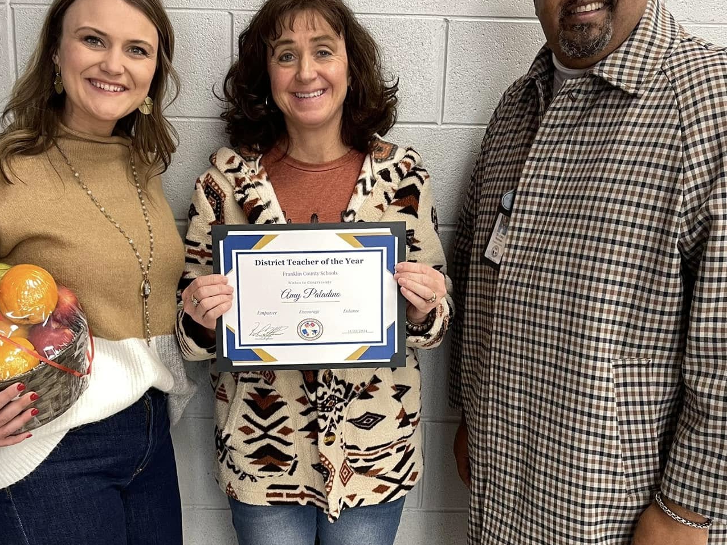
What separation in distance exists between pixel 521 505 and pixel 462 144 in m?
0.78

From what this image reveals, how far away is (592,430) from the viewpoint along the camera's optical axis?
1.23 m

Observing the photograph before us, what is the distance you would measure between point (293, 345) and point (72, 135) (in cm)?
56

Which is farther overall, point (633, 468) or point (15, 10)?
point (15, 10)

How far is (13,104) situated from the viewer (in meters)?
1.27

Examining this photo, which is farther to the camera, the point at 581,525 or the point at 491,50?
the point at 491,50

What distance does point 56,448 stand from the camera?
118 cm

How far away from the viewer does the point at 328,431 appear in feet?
4.39

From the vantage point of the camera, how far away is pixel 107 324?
1248 mm

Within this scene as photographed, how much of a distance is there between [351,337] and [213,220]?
0.35 m

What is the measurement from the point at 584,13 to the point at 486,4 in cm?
37

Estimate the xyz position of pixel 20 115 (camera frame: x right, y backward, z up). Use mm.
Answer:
(-619, -1272, 284)

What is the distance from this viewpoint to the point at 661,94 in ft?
3.94

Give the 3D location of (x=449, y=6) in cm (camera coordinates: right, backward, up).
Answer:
(18, -156, 57)

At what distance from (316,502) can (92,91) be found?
2.83 feet

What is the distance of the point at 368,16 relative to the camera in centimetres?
155

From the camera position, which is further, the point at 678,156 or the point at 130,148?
the point at 130,148

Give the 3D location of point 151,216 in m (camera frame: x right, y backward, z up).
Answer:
(-0.41, -1.35, 0.11)

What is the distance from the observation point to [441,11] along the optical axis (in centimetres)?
156

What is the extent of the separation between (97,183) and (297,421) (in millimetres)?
582

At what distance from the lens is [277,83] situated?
1.34 meters
